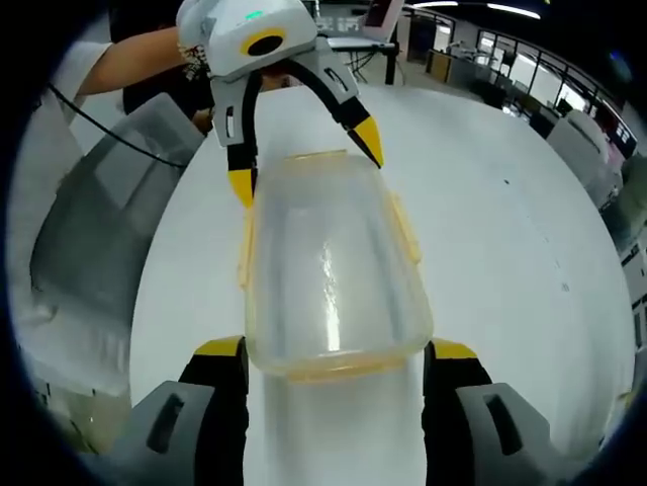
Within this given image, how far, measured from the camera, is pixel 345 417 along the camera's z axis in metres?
0.134

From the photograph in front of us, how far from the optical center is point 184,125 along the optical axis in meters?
0.331

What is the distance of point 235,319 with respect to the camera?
18.0 centimetres

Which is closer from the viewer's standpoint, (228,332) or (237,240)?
(228,332)

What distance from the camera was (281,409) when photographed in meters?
0.138

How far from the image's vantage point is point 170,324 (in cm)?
17.3

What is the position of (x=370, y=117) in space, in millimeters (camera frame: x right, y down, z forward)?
(33, -111, 158)

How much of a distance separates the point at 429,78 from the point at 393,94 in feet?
15.441

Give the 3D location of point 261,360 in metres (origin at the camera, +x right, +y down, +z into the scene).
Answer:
(-0.043, 0.070, 0.113)

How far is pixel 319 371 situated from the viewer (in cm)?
11.3

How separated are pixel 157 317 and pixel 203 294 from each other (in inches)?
2.94

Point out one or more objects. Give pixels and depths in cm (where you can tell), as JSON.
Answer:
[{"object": "container", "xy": [329, 274]}, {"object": "grey chair", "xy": [111, 213]}, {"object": "table", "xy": [505, 233], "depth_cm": 22.3}]

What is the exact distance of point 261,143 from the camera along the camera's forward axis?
0.335m

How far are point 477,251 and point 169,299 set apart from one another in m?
0.361

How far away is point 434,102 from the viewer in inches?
18.40

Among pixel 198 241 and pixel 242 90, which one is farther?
pixel 198 241

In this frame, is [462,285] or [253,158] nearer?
[253,158]

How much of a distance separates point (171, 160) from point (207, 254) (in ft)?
1.017
